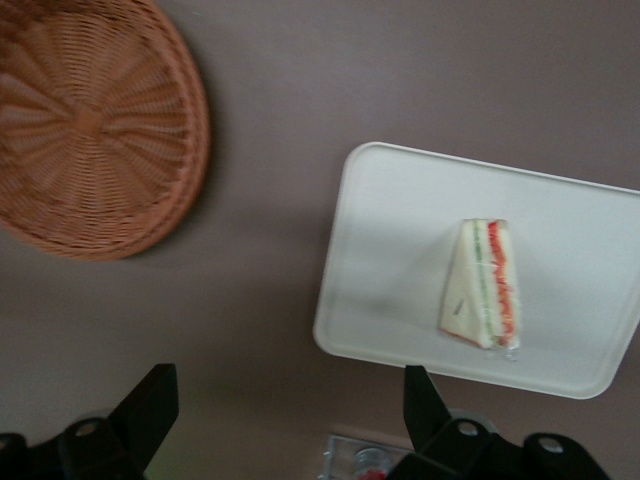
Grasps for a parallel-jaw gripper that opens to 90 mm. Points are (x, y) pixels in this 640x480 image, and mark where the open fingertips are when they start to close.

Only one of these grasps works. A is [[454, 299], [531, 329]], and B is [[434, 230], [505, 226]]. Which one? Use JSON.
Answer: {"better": "A", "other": "slips"}

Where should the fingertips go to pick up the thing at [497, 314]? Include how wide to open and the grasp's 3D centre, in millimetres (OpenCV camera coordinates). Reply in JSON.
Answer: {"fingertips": [[449, 343], [535, 315]], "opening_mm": 86, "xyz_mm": [167, 83, 382]}

